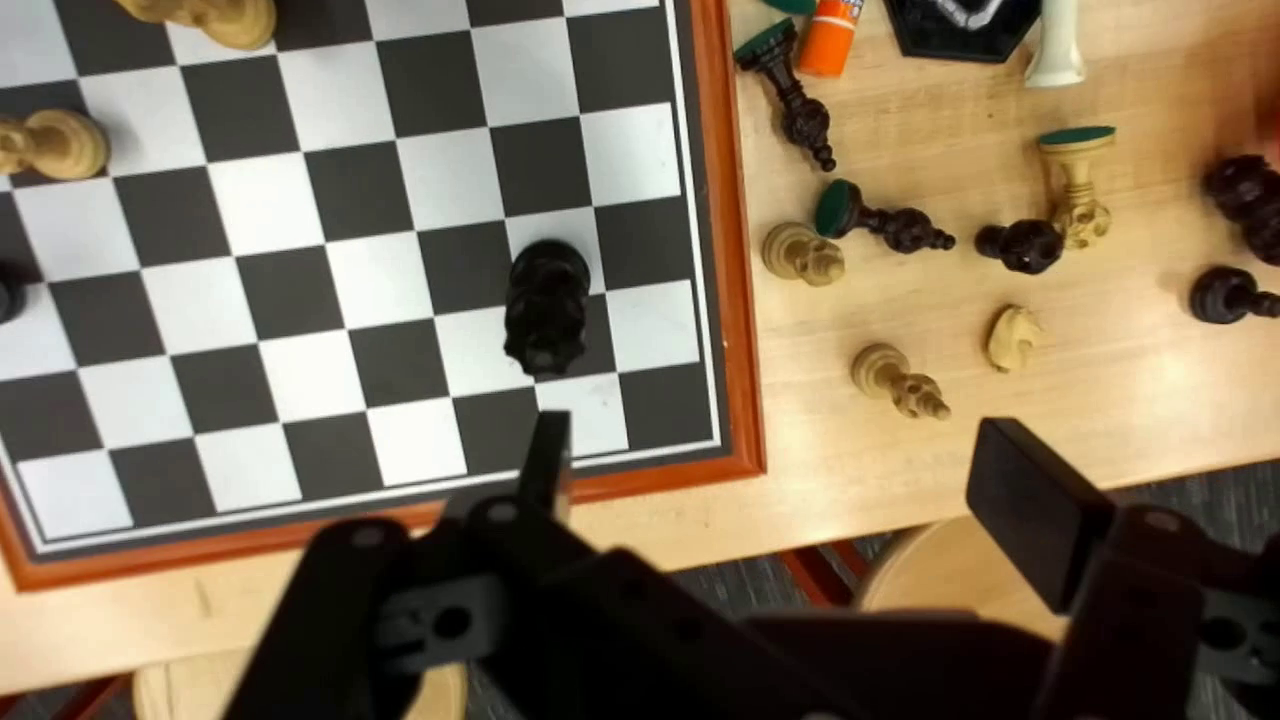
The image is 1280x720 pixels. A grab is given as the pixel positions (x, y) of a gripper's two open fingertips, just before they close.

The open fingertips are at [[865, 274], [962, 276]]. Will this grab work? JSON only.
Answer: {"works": false, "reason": "misses"}

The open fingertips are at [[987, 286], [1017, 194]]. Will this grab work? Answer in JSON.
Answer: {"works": true}

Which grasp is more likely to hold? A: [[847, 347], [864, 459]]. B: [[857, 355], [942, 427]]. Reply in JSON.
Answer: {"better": "B", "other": "misses"}

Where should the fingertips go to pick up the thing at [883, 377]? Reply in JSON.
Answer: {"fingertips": [[871, 430], [941, 347]]}

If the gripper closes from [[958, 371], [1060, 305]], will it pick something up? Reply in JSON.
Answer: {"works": true}

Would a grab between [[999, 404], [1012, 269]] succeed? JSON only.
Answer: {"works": false, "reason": "blocked"}

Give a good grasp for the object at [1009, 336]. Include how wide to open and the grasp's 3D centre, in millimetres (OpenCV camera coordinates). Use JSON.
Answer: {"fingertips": [[982, 385], [1033, 289]], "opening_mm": 55, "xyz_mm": [191, -12, 382]}

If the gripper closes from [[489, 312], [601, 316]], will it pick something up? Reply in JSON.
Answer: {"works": true}

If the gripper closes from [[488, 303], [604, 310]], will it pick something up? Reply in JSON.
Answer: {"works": true}

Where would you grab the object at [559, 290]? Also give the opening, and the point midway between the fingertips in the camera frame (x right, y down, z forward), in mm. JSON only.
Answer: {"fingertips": [[483, 299], [610, 317]], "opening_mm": 52, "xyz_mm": [-38, -21, 299]}

